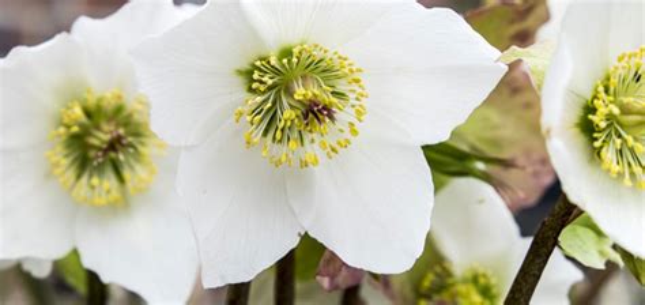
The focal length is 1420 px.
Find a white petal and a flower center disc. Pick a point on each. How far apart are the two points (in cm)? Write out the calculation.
White petal: at (236, 207), depth ≈ 26.7 cm
Flower center disc: at (302, 105), depth ≈ 27.9 cm
Gap across the image ≈ 2.3 cm
Depth gap = 27.9 − 26.7 = 1.2 cm
Total distance = √(gap across the image² + depth gap²) = √(2.3² + 1.2²) = 2.6 cm
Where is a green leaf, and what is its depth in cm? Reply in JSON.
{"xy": [588, 244], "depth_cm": 25.0}
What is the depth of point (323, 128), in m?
0.27
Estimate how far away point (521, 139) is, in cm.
31.6
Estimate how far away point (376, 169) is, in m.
0.27
